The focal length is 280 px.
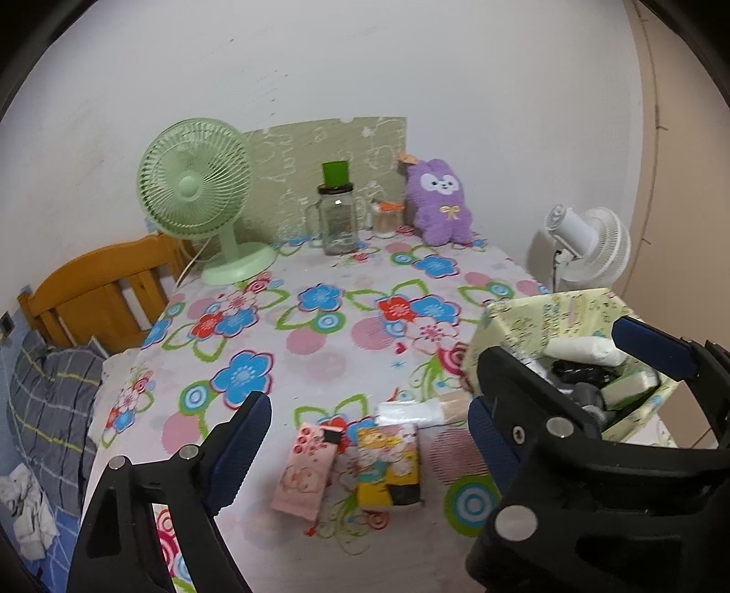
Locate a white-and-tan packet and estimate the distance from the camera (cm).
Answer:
(424, 408), 24.5 cm

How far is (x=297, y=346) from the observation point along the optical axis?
34.5 centimetres

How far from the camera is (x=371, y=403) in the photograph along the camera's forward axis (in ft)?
0.90

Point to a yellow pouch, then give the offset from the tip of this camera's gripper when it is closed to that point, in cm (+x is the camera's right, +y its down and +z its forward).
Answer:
[388, 465], offset (1.6, 7.9, 6.5)

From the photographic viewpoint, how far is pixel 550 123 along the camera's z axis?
21.51 inches

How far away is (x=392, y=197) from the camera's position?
64.1 cm

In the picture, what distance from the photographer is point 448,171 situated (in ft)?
1.88

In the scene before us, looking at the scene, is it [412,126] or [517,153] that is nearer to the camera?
[412,126]

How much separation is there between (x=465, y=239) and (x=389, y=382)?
0.41 m

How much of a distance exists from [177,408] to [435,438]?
0.29 meters

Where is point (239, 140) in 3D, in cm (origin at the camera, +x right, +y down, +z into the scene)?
(-19.9, -27.6, 33.8)

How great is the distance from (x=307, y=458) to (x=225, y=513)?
9.6 cm

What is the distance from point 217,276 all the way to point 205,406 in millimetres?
312

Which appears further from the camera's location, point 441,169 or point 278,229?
point 278,229

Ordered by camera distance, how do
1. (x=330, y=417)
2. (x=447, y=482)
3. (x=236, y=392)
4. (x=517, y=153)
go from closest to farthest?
1. (x=447, y=482)
2. (x=330, y=417)
3. (x=236, y=392)
4. (x=517, y=153)

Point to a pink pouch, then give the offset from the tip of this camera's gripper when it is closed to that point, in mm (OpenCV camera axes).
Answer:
(306, 475), offset (-51, 95, 73)

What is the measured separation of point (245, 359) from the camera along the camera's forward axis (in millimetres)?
331

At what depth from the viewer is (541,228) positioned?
2.494 ft

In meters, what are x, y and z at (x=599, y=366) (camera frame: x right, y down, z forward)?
(0.241, 0.050, 0.215)

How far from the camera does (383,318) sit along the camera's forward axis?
0.38 meters

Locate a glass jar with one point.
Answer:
(338, 219)
